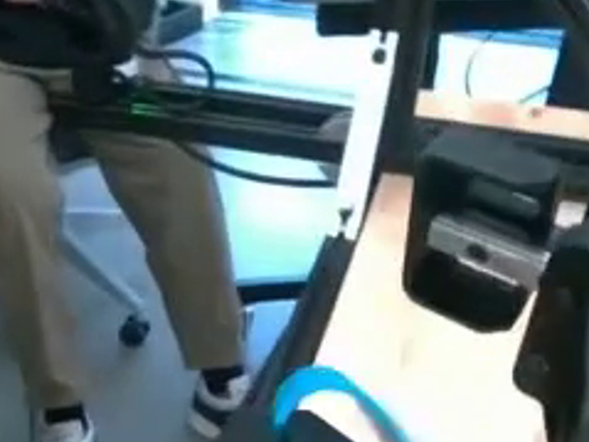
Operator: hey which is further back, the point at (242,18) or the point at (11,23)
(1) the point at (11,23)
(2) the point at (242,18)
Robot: 2
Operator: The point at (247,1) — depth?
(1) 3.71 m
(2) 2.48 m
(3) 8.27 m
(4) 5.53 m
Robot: 1
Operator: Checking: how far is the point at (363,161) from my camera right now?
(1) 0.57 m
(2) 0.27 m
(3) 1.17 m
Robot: 1
